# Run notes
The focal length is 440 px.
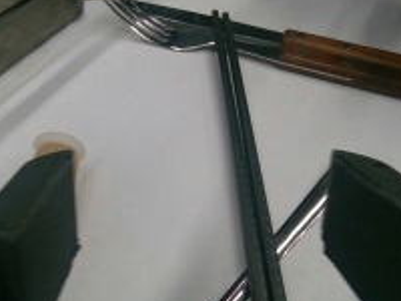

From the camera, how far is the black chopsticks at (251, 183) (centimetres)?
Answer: 19.0
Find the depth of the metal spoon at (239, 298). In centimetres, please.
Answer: 16.0
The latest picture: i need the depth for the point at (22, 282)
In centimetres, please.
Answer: 6.5
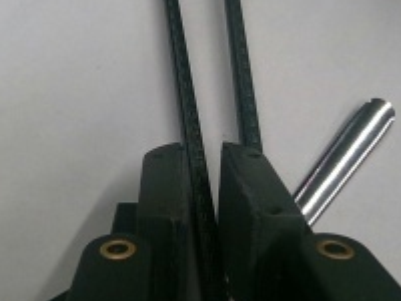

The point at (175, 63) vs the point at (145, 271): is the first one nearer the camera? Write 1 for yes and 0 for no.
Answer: 0
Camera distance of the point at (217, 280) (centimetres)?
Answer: 8.9
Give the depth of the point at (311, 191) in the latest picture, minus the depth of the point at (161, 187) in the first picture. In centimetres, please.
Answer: -6.4
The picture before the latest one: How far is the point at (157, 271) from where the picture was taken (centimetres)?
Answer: 16.1
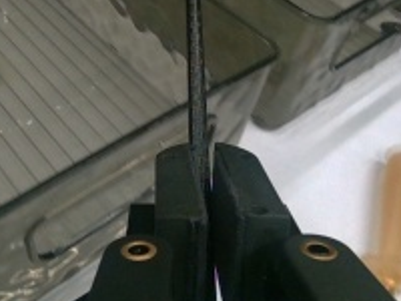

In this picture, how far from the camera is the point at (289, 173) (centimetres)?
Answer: 24.1
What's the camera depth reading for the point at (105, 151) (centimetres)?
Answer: 13.1
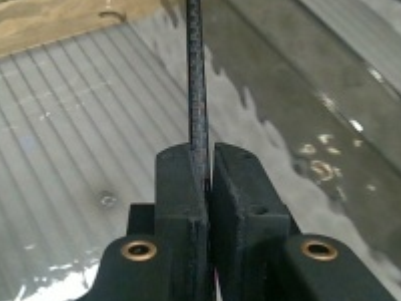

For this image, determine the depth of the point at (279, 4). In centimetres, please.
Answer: 21.8
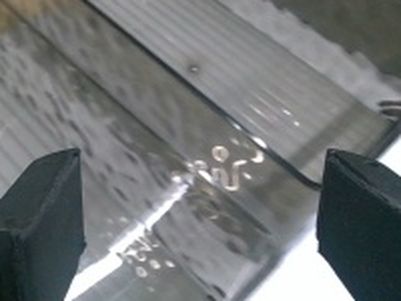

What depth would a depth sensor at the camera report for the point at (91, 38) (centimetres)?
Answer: 22.7
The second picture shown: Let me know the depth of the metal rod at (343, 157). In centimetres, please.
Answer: 12.9
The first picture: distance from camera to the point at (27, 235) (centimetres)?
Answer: 6.7
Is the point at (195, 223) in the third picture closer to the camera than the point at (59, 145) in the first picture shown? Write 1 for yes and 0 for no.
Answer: 1
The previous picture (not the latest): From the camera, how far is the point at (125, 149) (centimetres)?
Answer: 23.2
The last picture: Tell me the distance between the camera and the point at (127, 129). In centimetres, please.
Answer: 18.4
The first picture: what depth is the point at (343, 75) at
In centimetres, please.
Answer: 24.9
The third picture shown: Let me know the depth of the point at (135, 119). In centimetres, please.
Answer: 24.1
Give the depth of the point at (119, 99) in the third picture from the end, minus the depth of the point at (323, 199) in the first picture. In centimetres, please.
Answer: 5.2
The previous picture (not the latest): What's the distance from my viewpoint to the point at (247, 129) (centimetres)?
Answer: 22.6
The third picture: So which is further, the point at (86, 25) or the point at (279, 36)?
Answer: point at (86, 25)
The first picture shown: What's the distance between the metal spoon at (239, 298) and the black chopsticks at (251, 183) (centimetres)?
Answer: 5.0
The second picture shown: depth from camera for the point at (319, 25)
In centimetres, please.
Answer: 15.5
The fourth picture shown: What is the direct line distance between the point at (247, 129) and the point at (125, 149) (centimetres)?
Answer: 6.5
